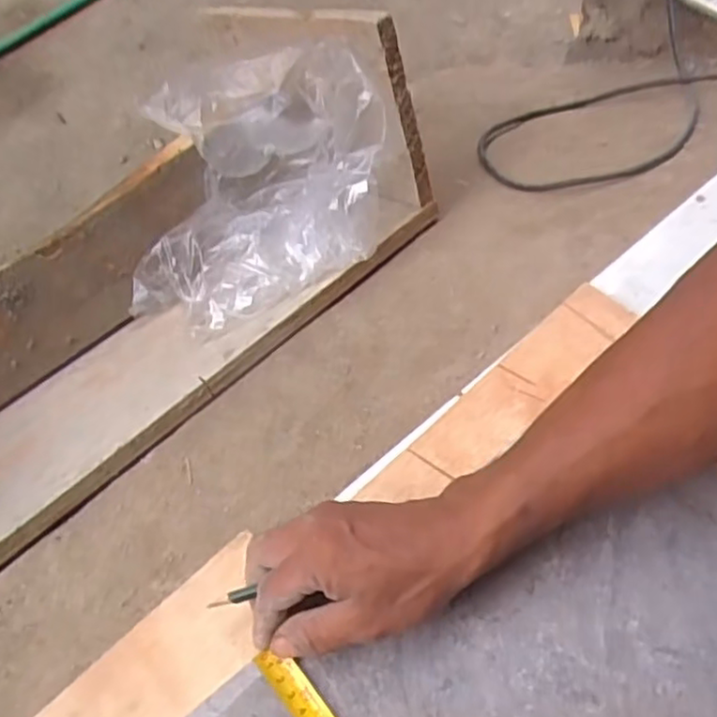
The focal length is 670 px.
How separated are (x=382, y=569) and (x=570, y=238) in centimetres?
38.0

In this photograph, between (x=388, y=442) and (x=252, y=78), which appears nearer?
(x=388, y=442)

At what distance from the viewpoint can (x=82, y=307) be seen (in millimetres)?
627

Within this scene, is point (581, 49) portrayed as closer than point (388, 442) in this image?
No

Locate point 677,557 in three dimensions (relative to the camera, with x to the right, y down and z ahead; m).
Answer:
(0.188, 0.117, 0.395)

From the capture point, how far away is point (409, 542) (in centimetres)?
34.2

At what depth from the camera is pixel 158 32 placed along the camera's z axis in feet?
3.59

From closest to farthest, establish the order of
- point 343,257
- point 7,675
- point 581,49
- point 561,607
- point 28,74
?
point 561,607, point 7,675, point 343,257, point 581,49, point 28,74

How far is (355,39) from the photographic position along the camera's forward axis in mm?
573

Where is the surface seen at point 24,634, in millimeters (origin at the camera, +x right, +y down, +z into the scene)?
(-229, 190, 461)

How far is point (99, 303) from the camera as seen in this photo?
63.4 cm

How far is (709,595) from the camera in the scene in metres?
0.38

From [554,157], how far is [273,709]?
1.868ft

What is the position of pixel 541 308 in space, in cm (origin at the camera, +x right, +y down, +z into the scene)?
(14.6, -4.0, 53.4)

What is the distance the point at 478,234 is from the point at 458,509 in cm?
36.0

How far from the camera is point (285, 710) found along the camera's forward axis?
1.188 ft

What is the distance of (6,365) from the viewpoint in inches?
23.93

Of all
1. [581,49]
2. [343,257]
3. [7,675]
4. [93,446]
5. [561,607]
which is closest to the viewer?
[561,607]

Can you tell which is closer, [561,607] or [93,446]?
[561,607]

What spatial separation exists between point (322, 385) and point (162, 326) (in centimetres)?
19.4

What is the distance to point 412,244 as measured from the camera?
2.149 ft

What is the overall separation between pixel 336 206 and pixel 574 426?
1.001 ft

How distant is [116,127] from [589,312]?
80.4cm
